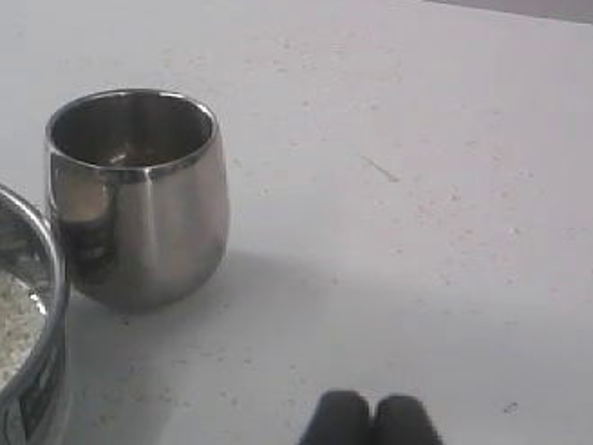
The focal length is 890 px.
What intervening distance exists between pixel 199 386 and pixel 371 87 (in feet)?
0.970

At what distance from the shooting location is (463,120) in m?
0.574

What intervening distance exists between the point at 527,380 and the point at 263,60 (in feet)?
1.101

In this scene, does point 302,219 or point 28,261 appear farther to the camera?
point 302,219

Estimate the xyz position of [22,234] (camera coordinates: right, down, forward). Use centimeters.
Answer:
(-11.2, 0.5, 37.8)

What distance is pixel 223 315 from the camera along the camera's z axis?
0.413 metres

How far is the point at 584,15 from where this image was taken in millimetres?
1028

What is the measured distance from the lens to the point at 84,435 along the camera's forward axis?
0.356 meters

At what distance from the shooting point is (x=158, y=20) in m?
0.681

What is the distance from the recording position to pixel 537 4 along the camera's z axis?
1.044 meters

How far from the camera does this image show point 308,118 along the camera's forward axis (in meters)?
0.570

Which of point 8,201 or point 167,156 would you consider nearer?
point 8,201

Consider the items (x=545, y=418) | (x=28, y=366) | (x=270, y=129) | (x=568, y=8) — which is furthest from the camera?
(x=568, y=8)

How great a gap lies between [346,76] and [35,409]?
36.5 centimetres

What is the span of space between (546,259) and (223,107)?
0.234 m

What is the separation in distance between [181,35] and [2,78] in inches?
5.18

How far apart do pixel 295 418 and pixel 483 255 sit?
14.8 cm

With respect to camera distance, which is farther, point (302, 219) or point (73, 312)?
point (302, 219)

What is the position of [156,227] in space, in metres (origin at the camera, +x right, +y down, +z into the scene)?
(-0.058, 0.002, 0.377)

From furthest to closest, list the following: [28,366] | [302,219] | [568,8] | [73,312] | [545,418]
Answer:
[568,8]
[302,219]
[73,312]
[545,418]
[28,366]

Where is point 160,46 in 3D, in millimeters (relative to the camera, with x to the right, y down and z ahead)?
(-96, -126, 647)

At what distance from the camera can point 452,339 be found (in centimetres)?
40.3

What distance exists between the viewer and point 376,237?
0.465 m
